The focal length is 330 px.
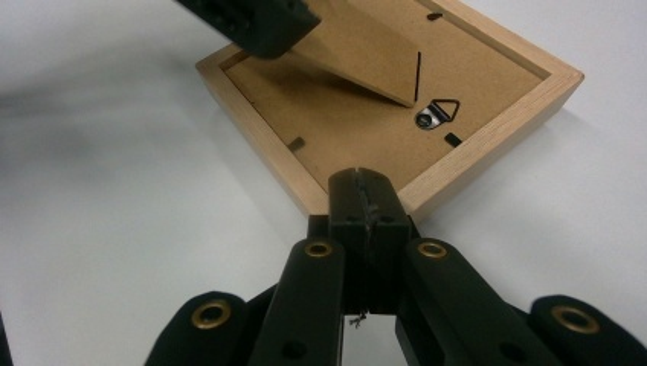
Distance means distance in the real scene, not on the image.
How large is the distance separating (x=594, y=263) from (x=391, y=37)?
0.398 ft

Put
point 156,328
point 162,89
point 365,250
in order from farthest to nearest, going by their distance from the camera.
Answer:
point 162,89 → point 156,328 → point 365,250

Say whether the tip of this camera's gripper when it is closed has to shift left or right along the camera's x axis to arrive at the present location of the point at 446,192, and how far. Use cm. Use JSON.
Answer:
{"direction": "right", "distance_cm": 3.6}

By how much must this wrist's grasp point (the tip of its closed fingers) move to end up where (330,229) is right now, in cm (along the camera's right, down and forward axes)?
(-0.7, 0.4, -3.9)

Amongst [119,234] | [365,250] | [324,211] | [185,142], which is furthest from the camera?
[185,142]

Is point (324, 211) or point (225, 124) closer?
point (324, 211)

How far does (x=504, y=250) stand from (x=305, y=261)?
101mm

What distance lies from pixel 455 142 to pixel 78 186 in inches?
7.15

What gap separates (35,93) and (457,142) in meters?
0.246

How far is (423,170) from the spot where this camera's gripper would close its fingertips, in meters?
0.032

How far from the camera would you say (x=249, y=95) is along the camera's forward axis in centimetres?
14.8

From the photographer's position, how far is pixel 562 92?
12.7 centimetres

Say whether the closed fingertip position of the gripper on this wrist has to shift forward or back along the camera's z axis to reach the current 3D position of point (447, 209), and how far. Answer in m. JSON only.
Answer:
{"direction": "forward", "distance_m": 0.030}

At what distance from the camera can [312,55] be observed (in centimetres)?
11.8

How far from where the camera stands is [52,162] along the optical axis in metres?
0.178

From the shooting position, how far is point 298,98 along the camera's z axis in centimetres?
14.5

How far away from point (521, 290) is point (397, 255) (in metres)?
0.082

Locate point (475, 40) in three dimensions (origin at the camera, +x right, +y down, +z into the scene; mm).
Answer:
(69, -64, 149)

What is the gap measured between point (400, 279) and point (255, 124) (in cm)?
9.0

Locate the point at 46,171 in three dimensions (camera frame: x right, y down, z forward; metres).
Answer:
(-0.147, -0.006, 0.175)

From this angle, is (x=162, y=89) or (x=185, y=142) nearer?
(x=185, y=142)

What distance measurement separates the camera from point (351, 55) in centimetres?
12.8

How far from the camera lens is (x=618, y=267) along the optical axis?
0.124m

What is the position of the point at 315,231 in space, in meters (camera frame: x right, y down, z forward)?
(-0.002, 0.012, 0.083)

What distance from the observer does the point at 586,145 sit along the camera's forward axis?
0.488 ft

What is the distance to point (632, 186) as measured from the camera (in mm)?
138

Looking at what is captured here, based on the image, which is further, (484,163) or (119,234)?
(119,234)
